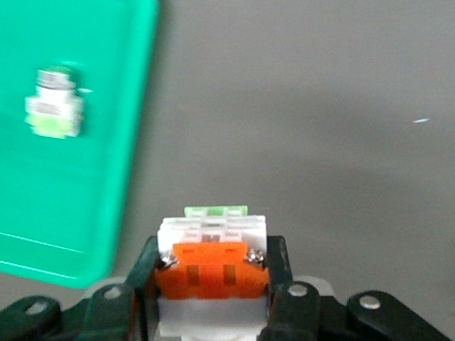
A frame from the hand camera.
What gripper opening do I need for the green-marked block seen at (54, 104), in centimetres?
4.9 centimetres
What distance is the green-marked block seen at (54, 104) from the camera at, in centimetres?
37.1 centimetres
